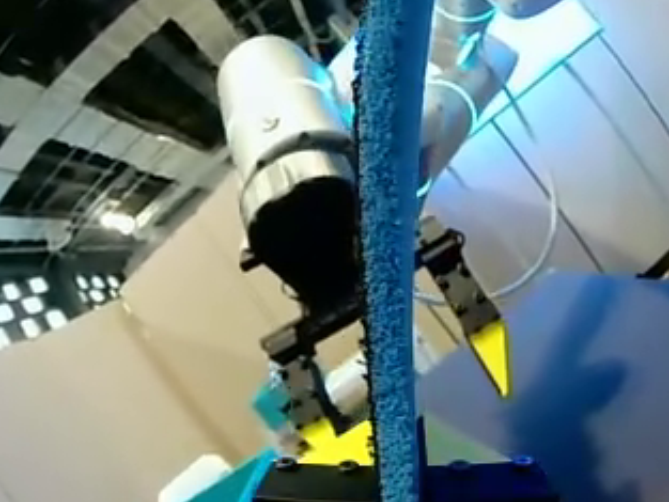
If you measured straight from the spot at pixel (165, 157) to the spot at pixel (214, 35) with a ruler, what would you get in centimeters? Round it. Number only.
228
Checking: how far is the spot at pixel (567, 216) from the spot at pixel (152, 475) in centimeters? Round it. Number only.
261
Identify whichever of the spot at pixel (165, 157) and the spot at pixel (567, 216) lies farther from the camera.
spot at pixel (165, 157)
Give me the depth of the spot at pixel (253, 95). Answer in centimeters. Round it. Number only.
35
